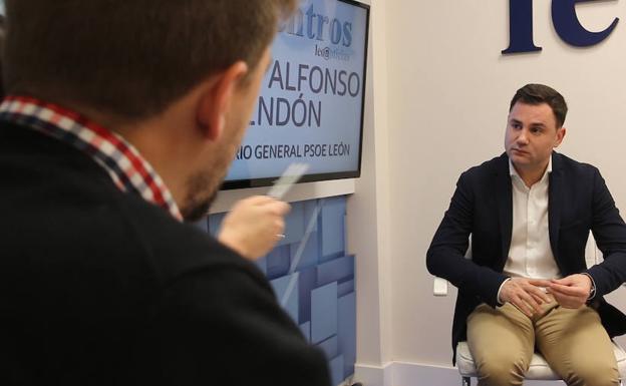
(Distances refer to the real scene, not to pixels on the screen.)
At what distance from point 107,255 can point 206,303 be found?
0.08m

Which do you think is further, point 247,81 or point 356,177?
point 356,177

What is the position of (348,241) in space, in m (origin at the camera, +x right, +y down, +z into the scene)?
(0.18, 0.25, 3.87)

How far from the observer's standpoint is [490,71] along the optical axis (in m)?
3.69

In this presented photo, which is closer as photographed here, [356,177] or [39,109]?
[39,109]

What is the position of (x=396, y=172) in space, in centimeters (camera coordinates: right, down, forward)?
(44, -10, 392)

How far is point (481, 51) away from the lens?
371 cm

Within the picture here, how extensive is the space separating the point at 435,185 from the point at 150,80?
3.32m

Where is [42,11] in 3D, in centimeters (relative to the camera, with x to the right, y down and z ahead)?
(-22, -14, 60)

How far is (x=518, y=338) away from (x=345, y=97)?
1333 millimetres

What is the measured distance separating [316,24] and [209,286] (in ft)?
8.90

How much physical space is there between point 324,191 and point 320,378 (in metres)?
2.97

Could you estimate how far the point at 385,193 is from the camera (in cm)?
392

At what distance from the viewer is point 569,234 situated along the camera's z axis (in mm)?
2840

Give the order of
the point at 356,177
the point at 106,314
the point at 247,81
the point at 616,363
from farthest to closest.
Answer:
the point at 356,177, the point at 616,363, the point at 247,81, the point at 106,314

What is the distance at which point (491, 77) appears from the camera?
3.69 metres

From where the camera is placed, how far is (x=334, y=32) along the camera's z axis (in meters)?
3.27

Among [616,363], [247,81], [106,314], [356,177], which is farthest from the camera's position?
[356,177]

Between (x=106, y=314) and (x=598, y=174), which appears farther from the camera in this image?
(x=598, y=174)

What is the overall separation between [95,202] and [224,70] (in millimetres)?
161

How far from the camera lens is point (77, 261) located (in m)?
0.51

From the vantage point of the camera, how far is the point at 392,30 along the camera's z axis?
3.90m

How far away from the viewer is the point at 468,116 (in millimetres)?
3738
